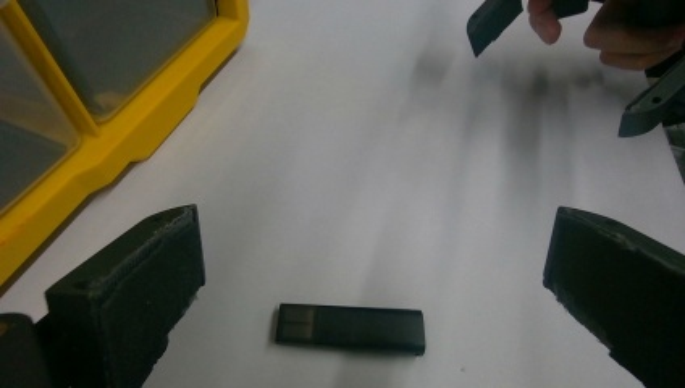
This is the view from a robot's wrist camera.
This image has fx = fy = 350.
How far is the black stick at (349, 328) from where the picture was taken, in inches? 5.6 in or so.
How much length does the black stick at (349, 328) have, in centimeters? I make the black stick at (349, 328) about 6.0 cm.
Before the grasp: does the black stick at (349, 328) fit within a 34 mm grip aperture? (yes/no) yes
